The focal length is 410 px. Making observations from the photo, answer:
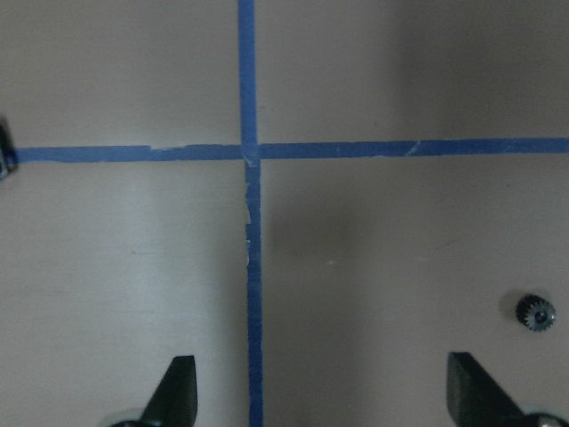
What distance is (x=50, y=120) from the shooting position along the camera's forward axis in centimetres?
25.8

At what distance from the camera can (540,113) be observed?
0.856 feet

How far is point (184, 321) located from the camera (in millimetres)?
280

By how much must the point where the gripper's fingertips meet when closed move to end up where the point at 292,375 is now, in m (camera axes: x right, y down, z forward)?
(-0.009, 0.054, 0.127)

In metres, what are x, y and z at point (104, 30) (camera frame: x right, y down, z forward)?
(-0.111, -0.112, 0.250)

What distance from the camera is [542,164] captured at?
0.266 m

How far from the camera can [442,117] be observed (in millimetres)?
260

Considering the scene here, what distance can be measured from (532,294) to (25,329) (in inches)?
13.63

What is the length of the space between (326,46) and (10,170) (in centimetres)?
21.2

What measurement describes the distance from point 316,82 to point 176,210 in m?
0.120

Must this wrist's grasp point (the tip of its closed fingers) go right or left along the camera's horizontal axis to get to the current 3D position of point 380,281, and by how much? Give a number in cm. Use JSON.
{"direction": "right", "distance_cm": 5.0}

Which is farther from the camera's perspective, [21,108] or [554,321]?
[554,321]

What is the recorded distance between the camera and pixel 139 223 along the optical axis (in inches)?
10.59

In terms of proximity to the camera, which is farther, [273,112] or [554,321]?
[554,321]

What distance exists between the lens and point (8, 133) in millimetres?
259

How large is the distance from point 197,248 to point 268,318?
0.068 m

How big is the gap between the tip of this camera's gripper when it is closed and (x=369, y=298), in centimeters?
12.7

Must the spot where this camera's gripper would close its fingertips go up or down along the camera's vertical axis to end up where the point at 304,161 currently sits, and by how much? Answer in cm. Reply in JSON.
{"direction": "up", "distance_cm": 9.2}

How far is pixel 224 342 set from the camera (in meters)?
0.283

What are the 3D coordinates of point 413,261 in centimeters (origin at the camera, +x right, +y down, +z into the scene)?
(8.5, 3.1, 27.5)

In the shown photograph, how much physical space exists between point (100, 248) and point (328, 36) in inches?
7.81

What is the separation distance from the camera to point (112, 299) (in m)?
0.277

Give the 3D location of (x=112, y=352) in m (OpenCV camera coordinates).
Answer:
(-0.120, 0.094, 0.283)

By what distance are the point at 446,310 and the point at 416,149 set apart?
112 mm

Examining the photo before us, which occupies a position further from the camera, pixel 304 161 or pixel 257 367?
pixel 257 367
